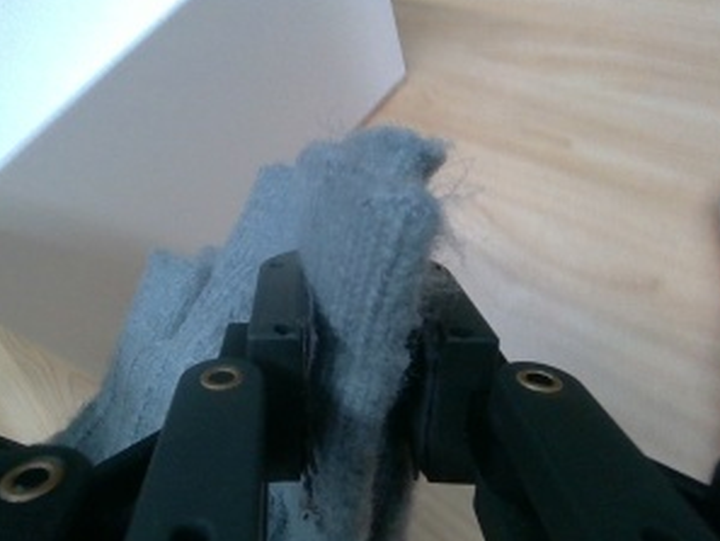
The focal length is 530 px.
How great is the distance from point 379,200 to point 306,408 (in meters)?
0.034

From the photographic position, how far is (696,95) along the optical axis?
0.304 m

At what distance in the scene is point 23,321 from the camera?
22.5 cm

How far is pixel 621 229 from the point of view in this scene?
27.3 cm

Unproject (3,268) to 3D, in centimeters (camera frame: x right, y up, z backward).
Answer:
(-15.2, 0.1, -20.7)

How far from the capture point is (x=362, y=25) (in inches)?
12.21

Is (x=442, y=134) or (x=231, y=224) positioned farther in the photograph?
(x=442, y=134)

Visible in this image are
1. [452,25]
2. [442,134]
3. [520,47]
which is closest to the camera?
[442,134]

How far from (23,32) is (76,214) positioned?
0.712 ft

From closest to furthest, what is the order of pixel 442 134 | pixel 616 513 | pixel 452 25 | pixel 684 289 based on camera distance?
1. pixel 616 513
2. pixel 684 289
3. pixel 442 134
4. pixel 452 25

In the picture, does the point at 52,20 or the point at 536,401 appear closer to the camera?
the point at 536,401

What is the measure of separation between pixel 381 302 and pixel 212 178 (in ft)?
0.715

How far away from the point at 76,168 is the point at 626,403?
0.251 meters

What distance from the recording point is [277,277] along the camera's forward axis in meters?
0.095

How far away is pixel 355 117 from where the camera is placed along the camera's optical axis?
34.4 centimetres

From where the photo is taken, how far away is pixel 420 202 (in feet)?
0.255

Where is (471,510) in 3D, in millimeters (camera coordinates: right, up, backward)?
(45, -99, -222)

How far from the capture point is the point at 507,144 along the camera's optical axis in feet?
1.044

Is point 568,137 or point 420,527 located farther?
point 568,137

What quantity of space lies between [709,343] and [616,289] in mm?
40

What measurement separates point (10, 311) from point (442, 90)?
11.20 inches

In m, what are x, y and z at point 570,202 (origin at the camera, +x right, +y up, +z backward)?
(0.108, 0.035, -0.287)

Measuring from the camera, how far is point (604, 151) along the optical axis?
299mm
